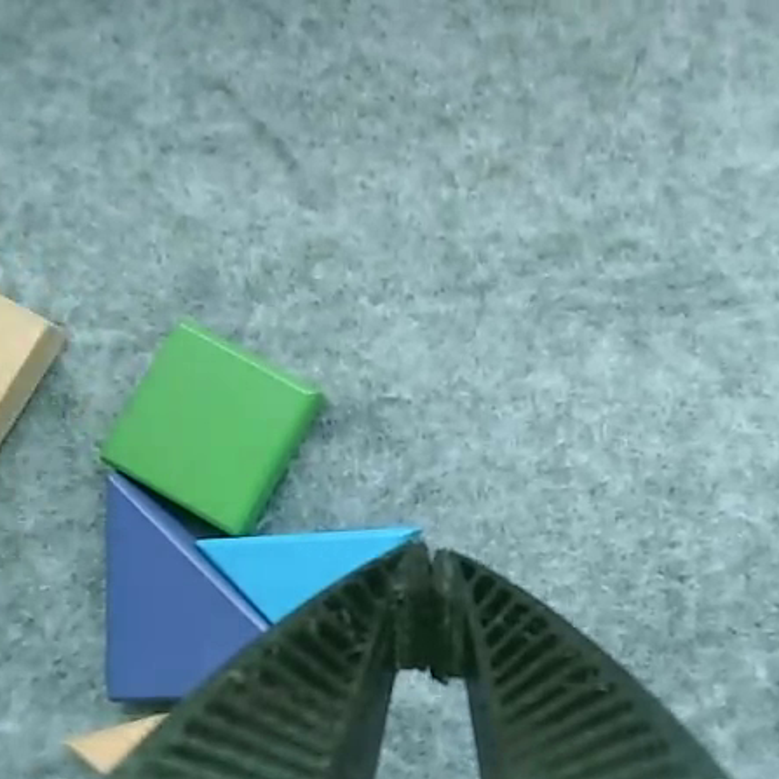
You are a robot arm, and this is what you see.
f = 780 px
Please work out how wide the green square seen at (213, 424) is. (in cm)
3.6

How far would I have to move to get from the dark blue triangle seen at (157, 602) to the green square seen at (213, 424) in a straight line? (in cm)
3.8

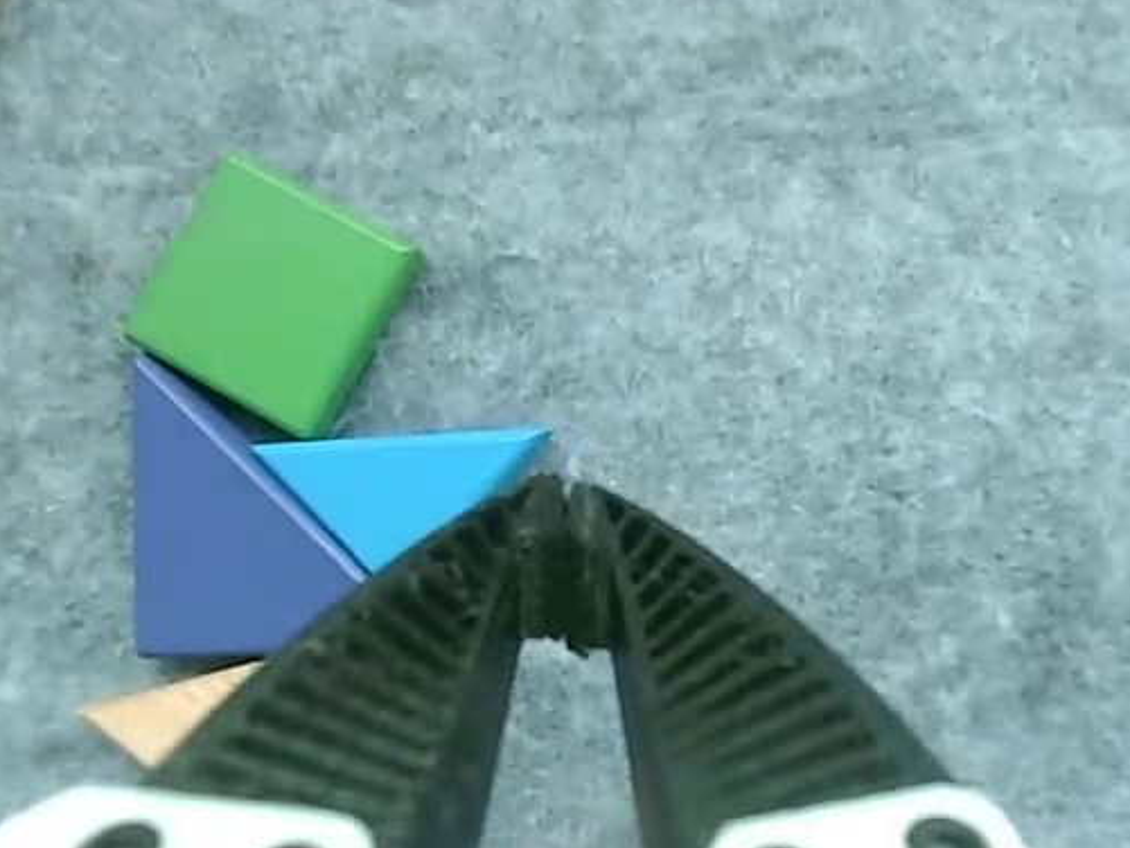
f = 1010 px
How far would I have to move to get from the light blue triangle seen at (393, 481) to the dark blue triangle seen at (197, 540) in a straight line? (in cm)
3.2

